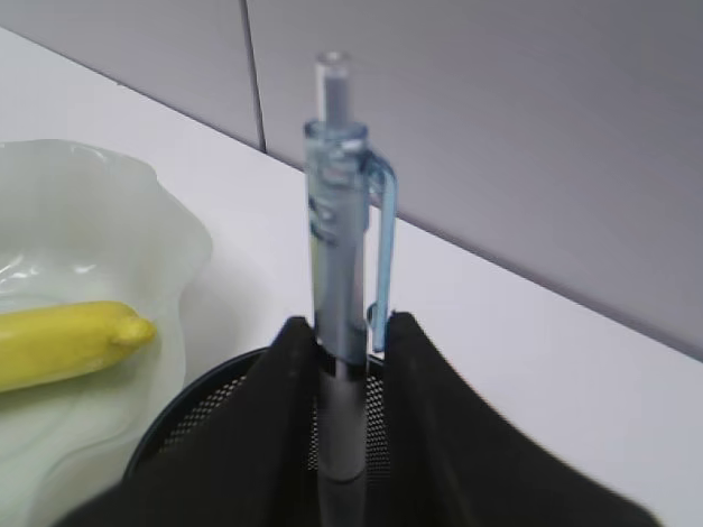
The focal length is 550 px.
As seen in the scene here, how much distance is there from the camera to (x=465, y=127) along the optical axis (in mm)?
267

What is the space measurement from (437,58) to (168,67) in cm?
22.1

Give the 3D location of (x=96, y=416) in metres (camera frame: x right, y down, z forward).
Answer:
(-0.111, 0.067, 0.246)

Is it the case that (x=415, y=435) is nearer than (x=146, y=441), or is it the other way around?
(x=415, y=435)

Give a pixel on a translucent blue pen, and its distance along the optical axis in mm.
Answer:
(341, 230), 102 mm

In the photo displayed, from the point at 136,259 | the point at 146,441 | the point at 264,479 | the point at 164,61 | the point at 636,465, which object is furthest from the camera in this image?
the point at 164,61

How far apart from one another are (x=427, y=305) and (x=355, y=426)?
0.547 feet

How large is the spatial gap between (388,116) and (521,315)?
0.126 meters

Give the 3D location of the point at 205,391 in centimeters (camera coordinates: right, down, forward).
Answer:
(-3.7, 3.3, 14.4)

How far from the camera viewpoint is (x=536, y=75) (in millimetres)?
230

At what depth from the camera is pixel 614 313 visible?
28.3cm

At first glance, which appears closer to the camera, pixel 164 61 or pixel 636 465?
pixel 636 465

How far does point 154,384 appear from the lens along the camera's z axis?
0.222 m

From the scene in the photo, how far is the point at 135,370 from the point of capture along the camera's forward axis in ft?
0.808

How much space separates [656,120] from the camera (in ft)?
0.697

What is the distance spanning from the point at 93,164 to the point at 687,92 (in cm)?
27.5

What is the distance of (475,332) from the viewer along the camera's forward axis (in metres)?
0.274

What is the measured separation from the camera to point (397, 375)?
0.101 metres
